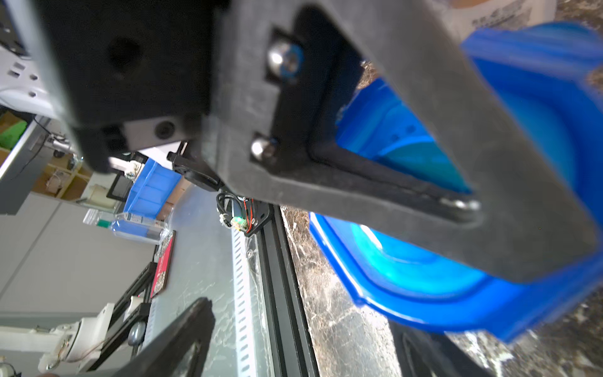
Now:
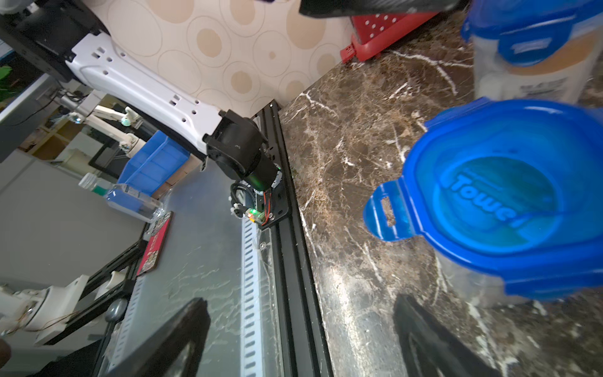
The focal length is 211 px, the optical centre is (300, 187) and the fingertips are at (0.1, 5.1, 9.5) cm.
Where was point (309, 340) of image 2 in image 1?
[297, 349]
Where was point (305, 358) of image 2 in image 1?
[294, 368]
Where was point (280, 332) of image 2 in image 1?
[270, 342]
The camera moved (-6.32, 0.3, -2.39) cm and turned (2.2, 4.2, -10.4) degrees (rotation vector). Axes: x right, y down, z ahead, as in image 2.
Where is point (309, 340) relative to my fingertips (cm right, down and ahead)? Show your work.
Match in image 1: (297, 349)
Lens distortion: small
Without the rotation = (297, 349) rotated by (-2.2, -4.2, 10.4) degrees = (250, 359)
Parallax in x = 250 - 309 = -59 px
Pixels from centre = 250 - 300 = -50 px
Depth = (focal length * move right - pixels from centre * move ahead) / parallax = (211 * (-6.32) - (-50) * (-2.39)) / (-59) = (-1333.52 - 119.5) / (-59) = -1453.02 / (-59) = 24.6 cm
Right of the camera: about 1.1 cm
Down from the camera: about 16.7 cm
Offset = (right, down, depth) - fingertips = (1.1, 16.7, 24.6) - (0.1, 5.1, 9.5) = (1.0, 11.6, 15.1) cm
Between the fingers? no
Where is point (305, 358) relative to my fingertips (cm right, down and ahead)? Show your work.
Match in image 1: (294, 368)
Lens distortion: small
Without the rotation = (294, 368) rotated by (-2.2, -4.2, 10.4) degrees = (243, 379)
Parallax in x = 243 - 305 = -62 px
Pixels from centre = 243 - 300 = -57 px
Depth = (focal length * move right - pixels from centre * move ahead) / parallax = (211 * (-6.32) - (-57) * (-2.39)) / (-62) = (-1333.52 - 136.23) / (-62) = -1469.75 / (-62) = 23.7 cm
Right of the camera: about 0.6 cm
Down from the camera: about 18.0 cm
Offset = (right, down, depth) - fingertips = (0.6, 18.0, 23.7) - (0.1, 5.1, 9.5) = (0.5, 12.9, 14.2) cm
Between the fingers? no
